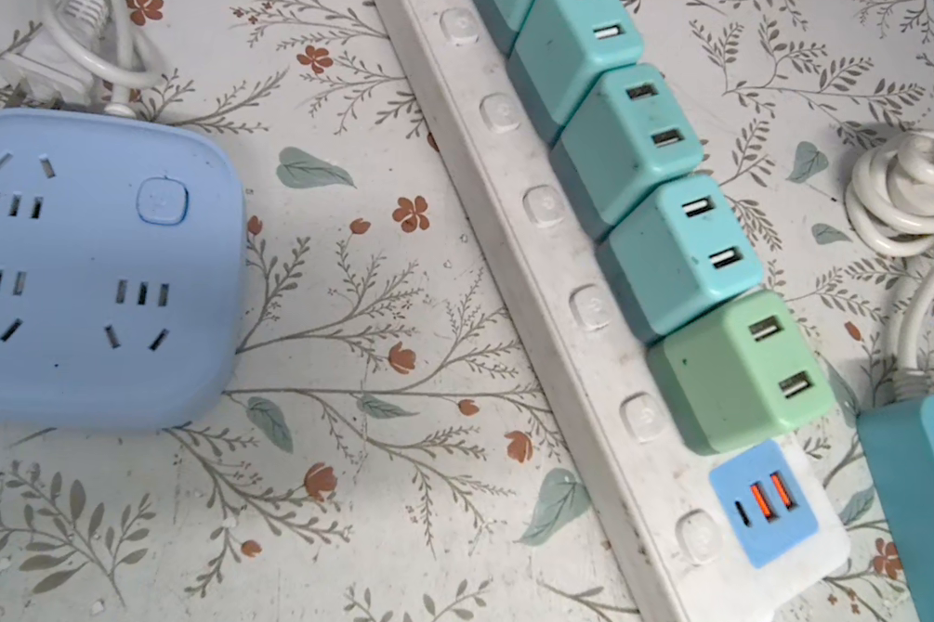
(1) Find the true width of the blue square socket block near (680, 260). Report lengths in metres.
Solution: approx. 0.047 metres
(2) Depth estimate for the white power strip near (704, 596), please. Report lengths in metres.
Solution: approx. 0.212 metres
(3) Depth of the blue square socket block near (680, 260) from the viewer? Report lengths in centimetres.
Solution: approx. 20.4 centimetres
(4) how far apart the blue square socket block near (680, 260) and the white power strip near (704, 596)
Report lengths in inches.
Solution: approx. 4.2 inches
